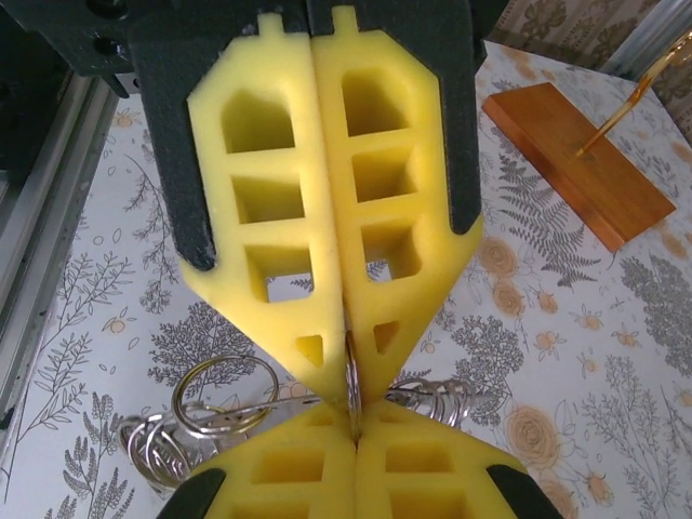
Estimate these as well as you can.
How far does the arm still need to advance before the fingertips are even with the wooden board seen at (616, 200)? Answer in mm. Roughly is fine. Answer: Approximately 347 mm
How far must I translate sideways so my jaws align with the wooden board seen at (616, 200)? Answer in mm. Roughly is fine. Answer: 279 mm to the right
